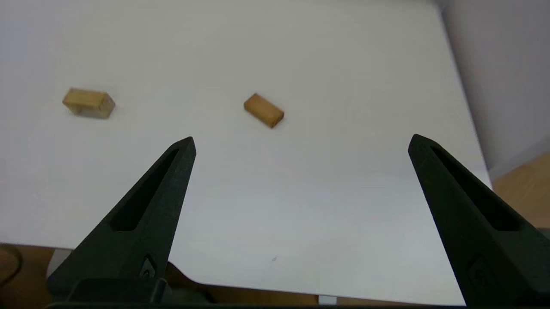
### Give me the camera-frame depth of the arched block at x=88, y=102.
41.1 cm

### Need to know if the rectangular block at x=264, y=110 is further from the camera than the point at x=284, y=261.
Yes

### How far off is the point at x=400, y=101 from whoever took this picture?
46.0 cm

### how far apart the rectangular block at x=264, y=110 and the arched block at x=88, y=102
26.3 cm

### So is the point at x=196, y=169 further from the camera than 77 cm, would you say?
No

